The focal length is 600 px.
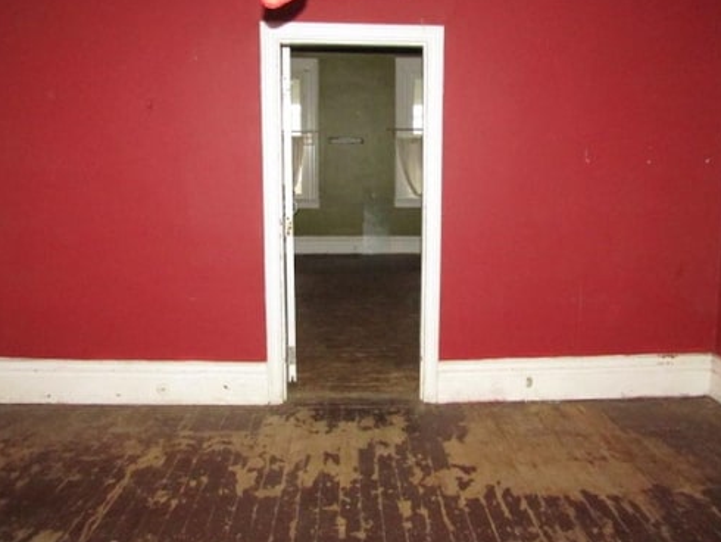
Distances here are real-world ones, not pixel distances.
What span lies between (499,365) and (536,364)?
213 mm

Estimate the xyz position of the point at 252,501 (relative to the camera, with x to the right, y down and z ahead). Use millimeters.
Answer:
(-437, 932, 2470)

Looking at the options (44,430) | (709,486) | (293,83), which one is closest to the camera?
(709,486)

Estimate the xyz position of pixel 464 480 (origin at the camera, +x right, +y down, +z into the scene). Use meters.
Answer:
(0.45, 0.91, 2.61)

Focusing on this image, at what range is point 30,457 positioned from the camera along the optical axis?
9.31 feet

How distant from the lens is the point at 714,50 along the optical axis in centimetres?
318

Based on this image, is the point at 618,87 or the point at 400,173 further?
the point at 400,173

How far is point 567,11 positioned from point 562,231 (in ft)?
3.88

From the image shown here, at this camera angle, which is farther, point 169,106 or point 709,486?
point 169,106

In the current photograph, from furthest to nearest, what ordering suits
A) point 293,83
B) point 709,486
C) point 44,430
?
point 293,83 > point 44,430 > point 709,486

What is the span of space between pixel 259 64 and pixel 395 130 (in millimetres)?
5401

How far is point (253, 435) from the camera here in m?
3.05

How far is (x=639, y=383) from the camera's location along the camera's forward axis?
3464 mm

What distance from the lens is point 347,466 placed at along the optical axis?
274 centimetres

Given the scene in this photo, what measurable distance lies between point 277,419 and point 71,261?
142 centimetres

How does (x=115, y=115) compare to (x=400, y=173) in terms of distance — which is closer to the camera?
(x=115, y=115)

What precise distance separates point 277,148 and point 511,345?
1.71 metres

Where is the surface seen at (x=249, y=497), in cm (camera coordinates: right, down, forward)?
(-46, 93, 250)

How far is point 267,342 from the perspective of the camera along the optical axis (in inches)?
133

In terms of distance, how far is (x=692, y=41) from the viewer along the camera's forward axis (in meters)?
3.17

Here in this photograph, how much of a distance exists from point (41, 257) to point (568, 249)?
291 centimetres

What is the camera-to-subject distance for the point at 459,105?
10.5 ft

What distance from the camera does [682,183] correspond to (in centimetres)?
329
